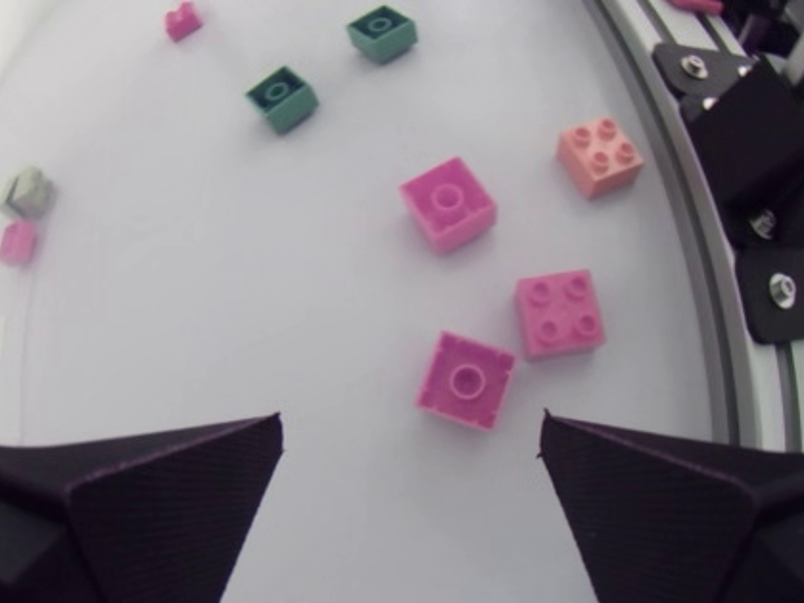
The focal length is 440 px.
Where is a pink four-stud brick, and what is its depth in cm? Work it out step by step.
Location: (557, 304)
Edges: (553, 276), (565, 352)
Size in pixels = √((565 - 553)² + (352 - 276)²) = 77 px
Real size ≈ 3.1 cm
Distance from the camera = focal length × real size / size in pixels = 440 × 3.1 / 77 = 17.7 cm
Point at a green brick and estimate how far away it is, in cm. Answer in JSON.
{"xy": [284, 98], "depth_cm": 22.2}
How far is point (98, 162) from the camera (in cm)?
26.8
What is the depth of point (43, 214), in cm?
26.0
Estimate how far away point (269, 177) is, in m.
0.23
